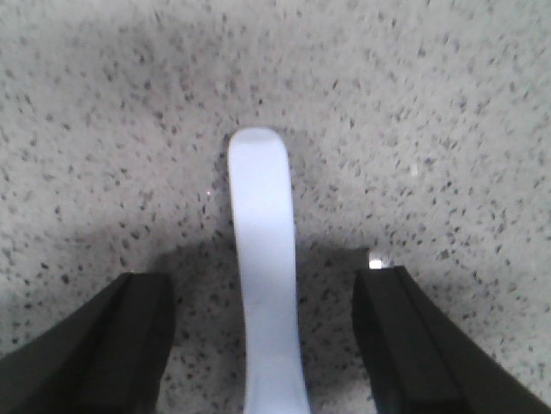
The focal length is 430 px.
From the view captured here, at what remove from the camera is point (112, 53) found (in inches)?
5.19

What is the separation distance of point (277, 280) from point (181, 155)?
4.9 cm

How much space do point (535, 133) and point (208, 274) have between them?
118mm

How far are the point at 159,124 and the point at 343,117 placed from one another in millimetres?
59

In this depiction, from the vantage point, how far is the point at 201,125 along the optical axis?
13.5 centimetres

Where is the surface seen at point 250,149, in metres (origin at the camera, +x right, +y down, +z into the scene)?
(-0.007, -0.017, 0.124)

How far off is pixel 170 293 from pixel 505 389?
79mm

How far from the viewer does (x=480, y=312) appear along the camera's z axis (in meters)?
0.147

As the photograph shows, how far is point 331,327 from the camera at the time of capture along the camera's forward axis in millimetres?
141

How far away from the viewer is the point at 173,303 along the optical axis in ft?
0.390

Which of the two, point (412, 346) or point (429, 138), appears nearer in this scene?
point (412, 346)

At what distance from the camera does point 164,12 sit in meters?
0.133

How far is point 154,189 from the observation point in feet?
0.439

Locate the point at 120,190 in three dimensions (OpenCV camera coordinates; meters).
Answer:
(-0.048, -0.005, 0.133)

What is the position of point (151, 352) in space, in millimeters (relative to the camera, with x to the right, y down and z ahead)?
(-26, 30, 92)

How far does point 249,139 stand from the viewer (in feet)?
0.413

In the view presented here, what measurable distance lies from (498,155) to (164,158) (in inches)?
4.31

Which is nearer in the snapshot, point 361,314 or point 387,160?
point 361,314

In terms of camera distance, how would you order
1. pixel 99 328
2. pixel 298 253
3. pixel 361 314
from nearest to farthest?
pixel 99 328 < pixel 361 314 < pixel 298 253

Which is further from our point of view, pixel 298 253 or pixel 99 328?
pixel 298 253

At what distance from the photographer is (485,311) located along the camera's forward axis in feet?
0.482

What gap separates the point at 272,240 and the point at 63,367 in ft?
0.210

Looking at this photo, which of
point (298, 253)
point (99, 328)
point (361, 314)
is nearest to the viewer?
point (99, 328)
